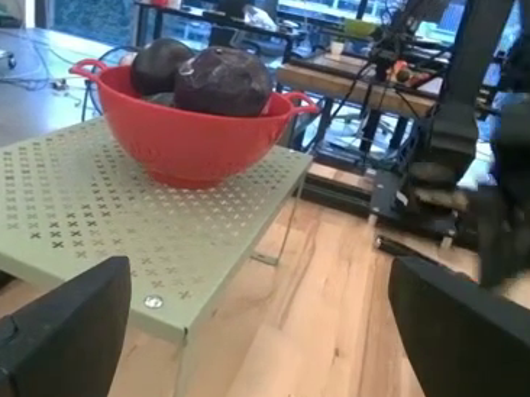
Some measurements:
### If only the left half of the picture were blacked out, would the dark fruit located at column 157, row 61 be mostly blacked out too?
yes

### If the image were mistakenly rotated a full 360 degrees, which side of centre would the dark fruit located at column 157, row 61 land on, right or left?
left

